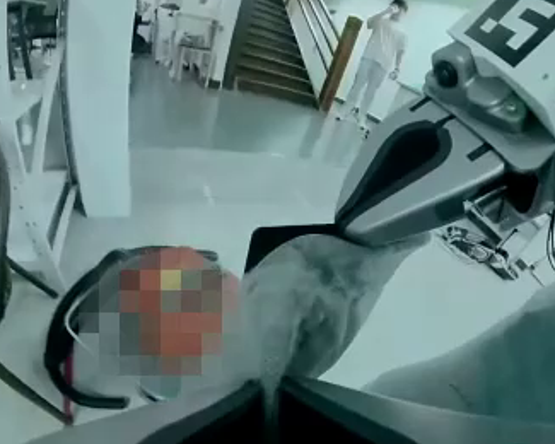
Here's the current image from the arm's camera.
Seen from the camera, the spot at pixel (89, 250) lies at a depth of 95.5 centimetres.
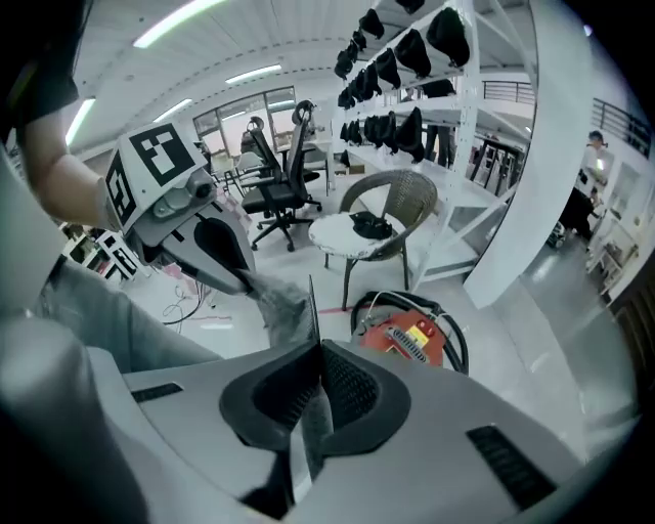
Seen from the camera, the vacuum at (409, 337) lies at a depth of 37.7 centimetres.
